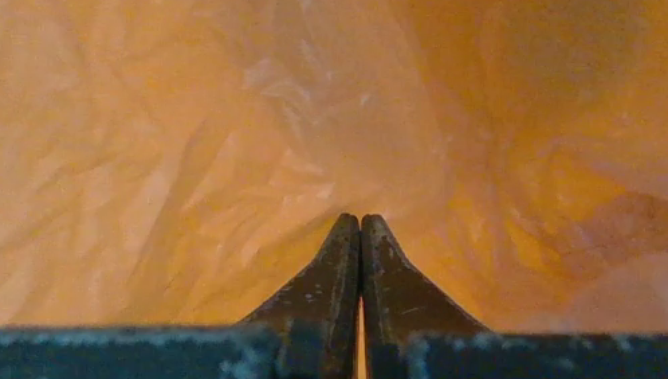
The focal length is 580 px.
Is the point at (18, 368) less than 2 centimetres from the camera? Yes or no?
No

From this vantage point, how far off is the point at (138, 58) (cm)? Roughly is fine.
21

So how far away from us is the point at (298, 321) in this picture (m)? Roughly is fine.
0.08

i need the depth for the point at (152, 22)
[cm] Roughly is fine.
21

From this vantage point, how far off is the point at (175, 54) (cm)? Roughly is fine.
21

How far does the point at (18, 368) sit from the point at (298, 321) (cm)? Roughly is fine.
5

